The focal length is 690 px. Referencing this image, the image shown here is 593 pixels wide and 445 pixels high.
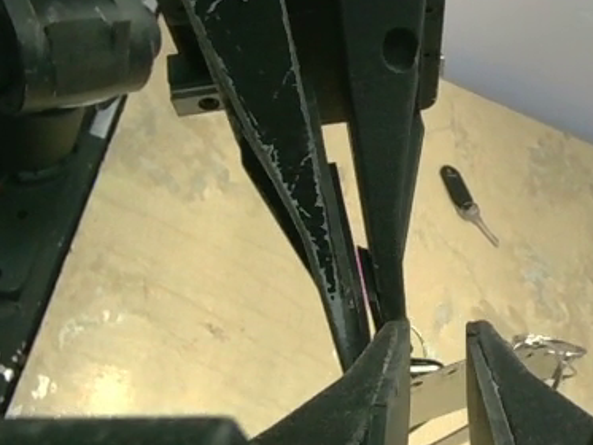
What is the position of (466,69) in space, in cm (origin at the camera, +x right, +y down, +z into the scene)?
(18.3, -16.7, 72.5)

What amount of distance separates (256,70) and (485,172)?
1.746 ft

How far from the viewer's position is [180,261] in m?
0.468

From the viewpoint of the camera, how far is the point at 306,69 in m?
0.162

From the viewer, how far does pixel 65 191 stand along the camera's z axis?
0.459m

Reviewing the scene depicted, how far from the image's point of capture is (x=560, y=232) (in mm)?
635

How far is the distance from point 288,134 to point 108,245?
32.7 cm

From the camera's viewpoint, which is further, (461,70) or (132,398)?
(461,70)

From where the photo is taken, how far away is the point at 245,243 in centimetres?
49.4

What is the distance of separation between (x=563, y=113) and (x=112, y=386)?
1.886ft

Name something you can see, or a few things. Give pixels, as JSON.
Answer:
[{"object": "crescent", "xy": [437, 393]}]

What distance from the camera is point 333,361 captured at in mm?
465

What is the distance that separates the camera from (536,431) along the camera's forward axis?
0.254 ft

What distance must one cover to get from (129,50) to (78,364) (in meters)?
0.171

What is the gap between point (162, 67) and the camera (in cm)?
55.9

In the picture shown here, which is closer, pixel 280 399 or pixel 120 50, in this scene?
pixel 120 50

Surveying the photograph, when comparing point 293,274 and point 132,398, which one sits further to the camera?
point 293,274

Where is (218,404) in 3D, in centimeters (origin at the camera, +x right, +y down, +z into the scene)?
(-4.2, 10.4, 42.2)
